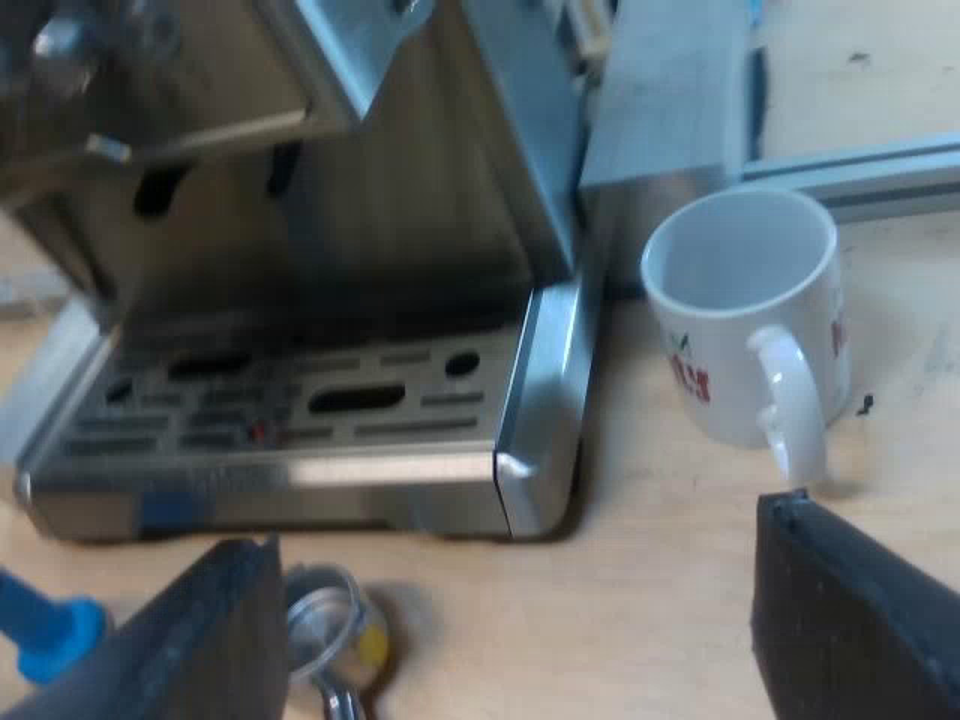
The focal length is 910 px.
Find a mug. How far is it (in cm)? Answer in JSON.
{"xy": [744, 315], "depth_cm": 36.8}
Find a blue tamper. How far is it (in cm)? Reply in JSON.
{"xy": [45, 630], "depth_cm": 46.7}
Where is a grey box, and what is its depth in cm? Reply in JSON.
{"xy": [659, 104], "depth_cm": 51.3}
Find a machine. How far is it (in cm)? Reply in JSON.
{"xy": [345, 225], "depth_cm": 48.1}
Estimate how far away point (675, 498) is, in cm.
43.0
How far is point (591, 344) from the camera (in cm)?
47.8
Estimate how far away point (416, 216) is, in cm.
46.8
